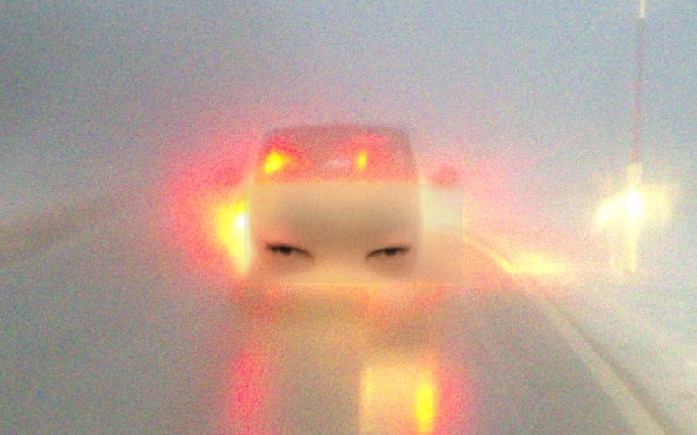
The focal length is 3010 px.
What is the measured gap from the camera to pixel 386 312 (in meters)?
21.7

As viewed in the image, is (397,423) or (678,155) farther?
(678,155)

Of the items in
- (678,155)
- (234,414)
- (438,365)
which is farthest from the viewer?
(678,155)

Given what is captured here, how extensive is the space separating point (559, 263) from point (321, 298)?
7.23 m

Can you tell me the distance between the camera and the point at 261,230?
21.7 meters

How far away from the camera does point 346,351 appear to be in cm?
2165

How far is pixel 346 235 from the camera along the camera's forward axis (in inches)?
851

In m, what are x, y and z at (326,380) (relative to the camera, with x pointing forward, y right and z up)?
(21.64, -0.16, -1.16)

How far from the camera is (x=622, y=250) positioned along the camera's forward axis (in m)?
25.6

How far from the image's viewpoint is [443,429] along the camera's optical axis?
21.7m

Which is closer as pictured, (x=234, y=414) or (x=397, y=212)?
(x=234, y=414)

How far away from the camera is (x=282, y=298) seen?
71.2ft

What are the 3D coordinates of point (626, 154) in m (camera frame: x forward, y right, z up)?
(25.60, 2.36, 0.54)

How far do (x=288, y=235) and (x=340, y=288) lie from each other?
0.53 m

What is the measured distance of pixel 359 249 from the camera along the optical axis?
851 inches

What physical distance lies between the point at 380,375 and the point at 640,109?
16.4ft

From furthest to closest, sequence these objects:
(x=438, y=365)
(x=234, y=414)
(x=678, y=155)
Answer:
(x=678, y=155), (x=438, y=365), (x=234, y=414)

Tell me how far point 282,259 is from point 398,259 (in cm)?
83

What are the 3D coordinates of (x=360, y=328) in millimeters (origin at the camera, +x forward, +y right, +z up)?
(21626, 91, -789)

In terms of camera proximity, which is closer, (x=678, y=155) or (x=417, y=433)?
(x=417, y=433)

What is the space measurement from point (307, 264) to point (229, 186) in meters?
0.79

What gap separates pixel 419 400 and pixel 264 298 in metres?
1.33

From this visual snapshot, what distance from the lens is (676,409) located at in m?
14.8
